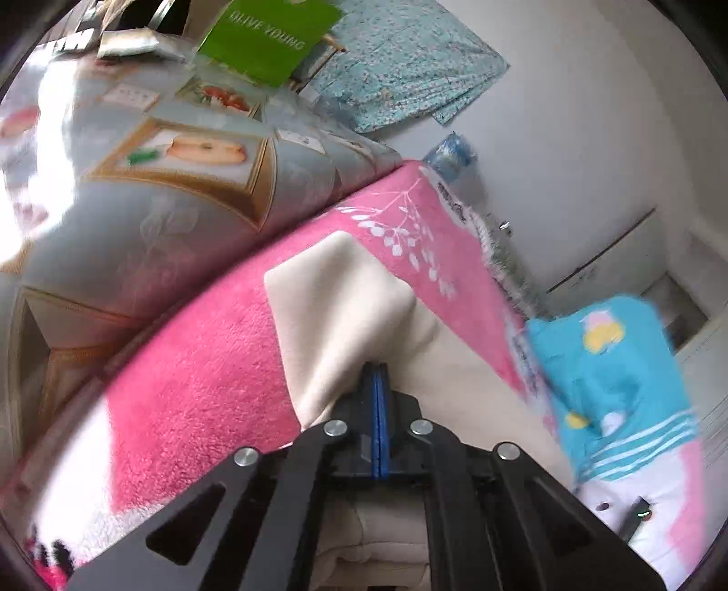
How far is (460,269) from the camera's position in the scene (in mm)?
394

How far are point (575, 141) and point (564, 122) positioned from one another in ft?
0.514

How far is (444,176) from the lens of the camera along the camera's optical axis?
160.8 centimetres

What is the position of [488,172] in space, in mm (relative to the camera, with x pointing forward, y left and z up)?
(1653, -865, 914)

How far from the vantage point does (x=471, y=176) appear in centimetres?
169.6

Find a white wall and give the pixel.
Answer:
(591,136)

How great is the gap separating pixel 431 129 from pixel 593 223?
56.34 inches

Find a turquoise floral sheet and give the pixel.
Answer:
(409, 63)

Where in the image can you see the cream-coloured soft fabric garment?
(336, 296)

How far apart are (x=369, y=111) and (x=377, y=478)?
2051mm

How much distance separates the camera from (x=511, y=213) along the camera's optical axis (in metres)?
1.753

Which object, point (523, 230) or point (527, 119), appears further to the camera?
point (523, 230)

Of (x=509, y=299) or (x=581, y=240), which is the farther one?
(x=581, y=240)

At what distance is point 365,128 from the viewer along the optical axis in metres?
1.652

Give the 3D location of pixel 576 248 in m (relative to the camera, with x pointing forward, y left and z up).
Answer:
(1.716, -1.667, 0.437)

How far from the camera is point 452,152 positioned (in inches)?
58.71

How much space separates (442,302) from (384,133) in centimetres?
182.7

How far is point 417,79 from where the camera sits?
1.434 meters

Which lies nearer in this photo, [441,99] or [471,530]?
[471,530]

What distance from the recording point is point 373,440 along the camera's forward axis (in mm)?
76
